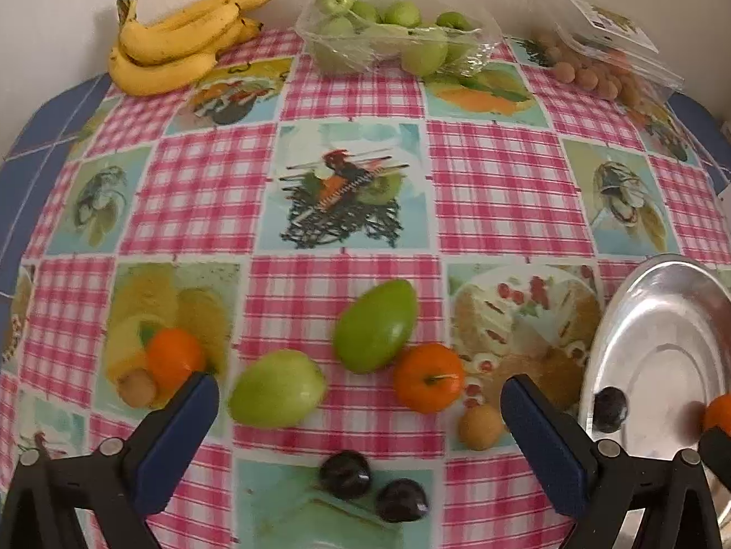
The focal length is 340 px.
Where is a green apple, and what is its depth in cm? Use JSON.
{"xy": [282, 387], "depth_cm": 15.4}
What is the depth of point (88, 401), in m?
0.18
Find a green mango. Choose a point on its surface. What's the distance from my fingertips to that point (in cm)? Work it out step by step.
Where the fingertips would meet: pixel (356, 362), depth ≈ 13.1 cm
Green mango: pixel (374, 328), depth ≈ 16.6 cm
Ahead = object depth - fingertip depth = 16.6 - 13.1 = 3.5 cm
Right of the fingertips ≈ 0.9 cm
Down from the fingertips ≈ -0.8 cm
Distance = √(ahead² + right² + down²) = √(3.5² + 0.9² + (-0.8)²) = 3.7 cm
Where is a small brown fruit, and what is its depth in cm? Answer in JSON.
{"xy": [482, 425], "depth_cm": 15.3}
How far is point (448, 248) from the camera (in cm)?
21.4
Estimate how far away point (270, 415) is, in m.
0.15
